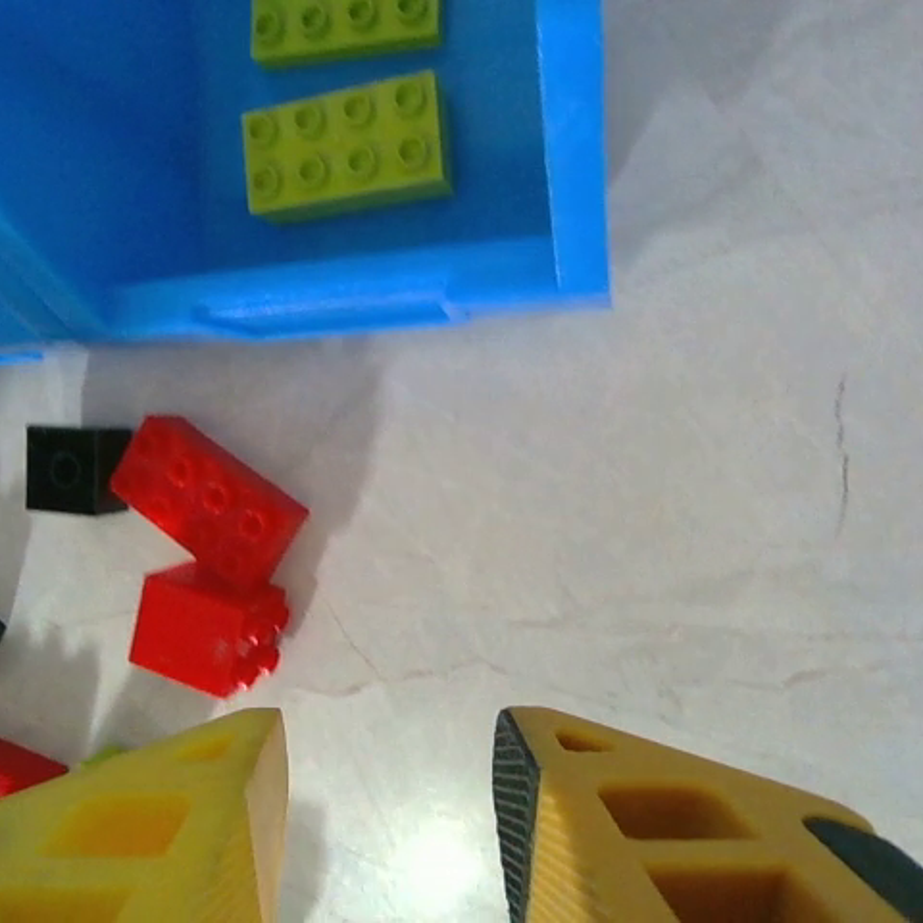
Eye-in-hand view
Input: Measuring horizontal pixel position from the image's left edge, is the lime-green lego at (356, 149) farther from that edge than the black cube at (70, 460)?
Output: Yes
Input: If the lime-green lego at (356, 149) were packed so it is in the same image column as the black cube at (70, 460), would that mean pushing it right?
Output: No
